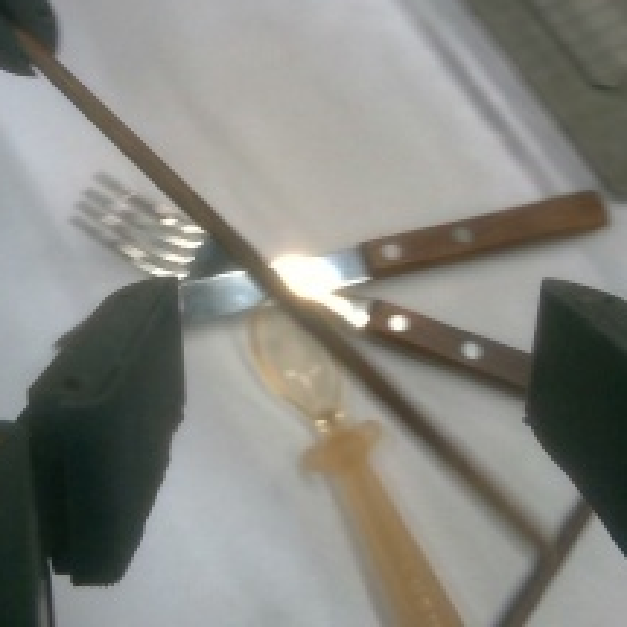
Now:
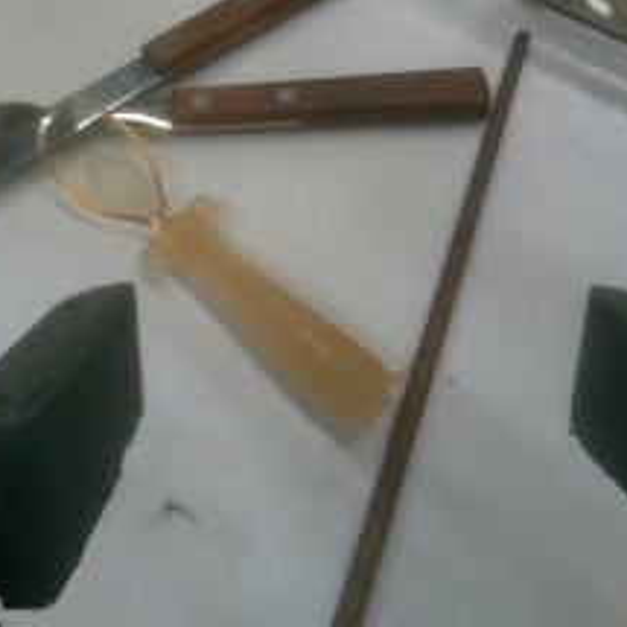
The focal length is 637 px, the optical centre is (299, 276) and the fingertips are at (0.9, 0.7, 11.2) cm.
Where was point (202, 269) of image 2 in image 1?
[349, 481]
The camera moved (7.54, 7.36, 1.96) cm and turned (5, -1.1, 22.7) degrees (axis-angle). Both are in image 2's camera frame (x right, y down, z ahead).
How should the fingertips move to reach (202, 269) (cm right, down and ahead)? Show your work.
Match in image 1: (349, 481)
Lens distortion: small
With the camera's turn undone = (349, 481) rotated by (-5, 1.1, -22.7) degrees = (452, 504)
Shift in x = 452 - 202 = 250 px
Pixels from centre = 452 - 299 = 153 px
Depth = (focal length · move right - pixels from centre · move ahead) / shift = (637 · 7.54 - 153 · 1.96) / 250 = (4802.98 - 299.88) / 250 = 4503.1 / 250 = 18.0 cm
Right of the camera = (x - centre x) · depth / focal length = (202 - 299) · 18.0 / 637 = -2.7 cm
Down from the camera = (y - centre y) · depth / focal length = (269 - 276) · 18.0 / 637 = -0.2 cm
Offset = (right, down, depth) - fingertips = (-2.7, -0.2, 18.0) - (0.9, 0.7, 11.2) = (-3.6, -0.9, 6.8) cm
Would closing now pinch that exact spot? no
